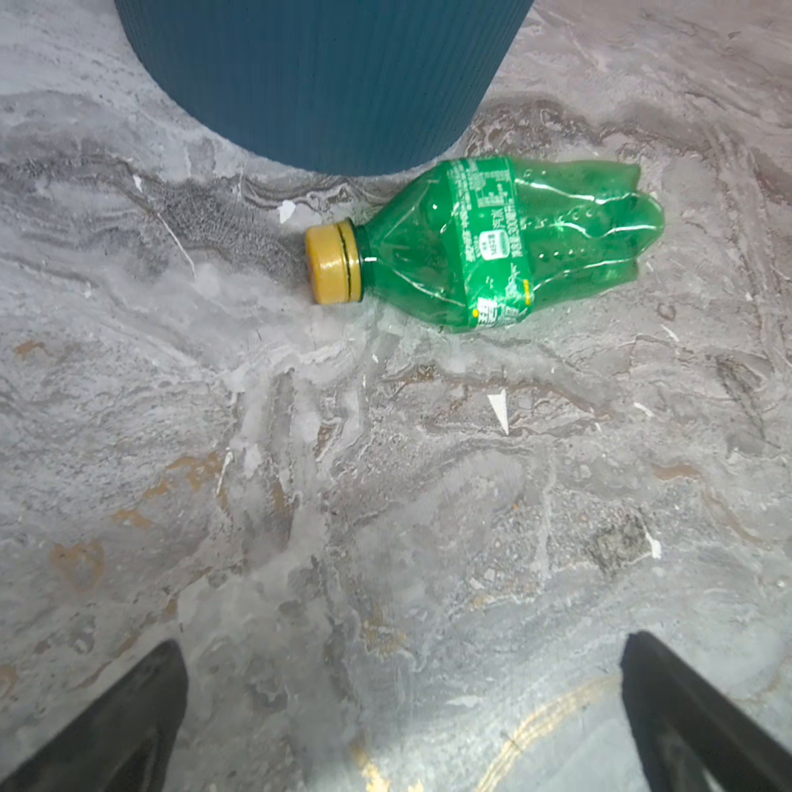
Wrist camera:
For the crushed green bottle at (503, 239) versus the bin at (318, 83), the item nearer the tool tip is the crushed green bottle.
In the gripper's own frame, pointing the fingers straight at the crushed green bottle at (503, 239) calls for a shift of 4.4 cm right and 6.3 cm up.
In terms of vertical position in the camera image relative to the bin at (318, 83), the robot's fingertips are further down.
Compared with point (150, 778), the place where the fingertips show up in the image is higher.
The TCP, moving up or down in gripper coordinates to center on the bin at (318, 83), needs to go 11.6 cm up.
